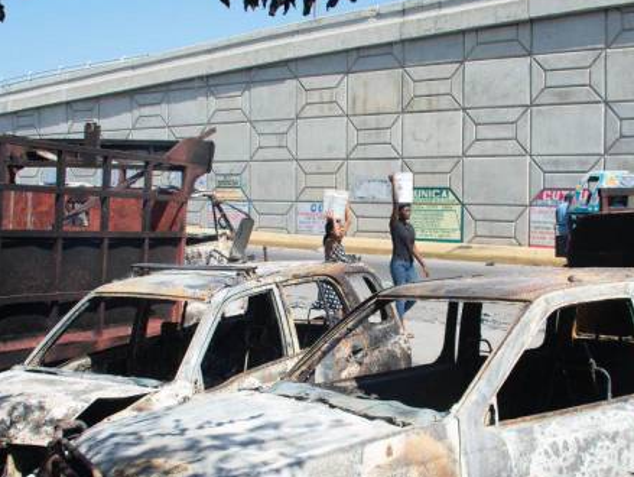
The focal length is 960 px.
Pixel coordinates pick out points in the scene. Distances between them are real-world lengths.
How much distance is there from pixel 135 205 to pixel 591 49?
704 inches

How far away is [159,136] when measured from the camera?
3501 cm

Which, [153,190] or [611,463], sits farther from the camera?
[153,190]

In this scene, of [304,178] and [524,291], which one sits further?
[304,178]

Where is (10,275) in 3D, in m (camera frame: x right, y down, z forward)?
(-2.46, 0.30, 7.91)

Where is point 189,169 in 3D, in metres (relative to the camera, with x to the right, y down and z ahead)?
(-1.33, -0.72, 10.27)

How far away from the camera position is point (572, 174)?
82.2 ft

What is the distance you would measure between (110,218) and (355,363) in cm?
465

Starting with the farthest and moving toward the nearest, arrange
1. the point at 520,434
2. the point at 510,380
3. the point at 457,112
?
the point at 457,112 > the point at 510,380 > the point at 520,434

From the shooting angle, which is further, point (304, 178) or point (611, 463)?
point (304, 178)

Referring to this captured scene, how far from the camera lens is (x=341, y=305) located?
281 inches

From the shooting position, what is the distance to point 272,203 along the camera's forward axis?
32.5 m

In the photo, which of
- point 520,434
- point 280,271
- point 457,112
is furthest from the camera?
point 457,112

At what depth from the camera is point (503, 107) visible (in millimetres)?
26587

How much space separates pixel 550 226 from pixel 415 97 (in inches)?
232

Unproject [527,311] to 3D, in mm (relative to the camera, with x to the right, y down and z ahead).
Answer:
(957, 331, 4317)

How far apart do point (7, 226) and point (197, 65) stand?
2632 cm

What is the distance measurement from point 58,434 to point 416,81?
24269mm

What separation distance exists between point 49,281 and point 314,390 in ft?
14.0

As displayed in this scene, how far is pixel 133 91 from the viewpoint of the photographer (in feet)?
119

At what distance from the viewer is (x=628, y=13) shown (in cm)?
2403

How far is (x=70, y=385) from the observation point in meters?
5.78

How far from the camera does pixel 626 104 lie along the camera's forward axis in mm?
24184
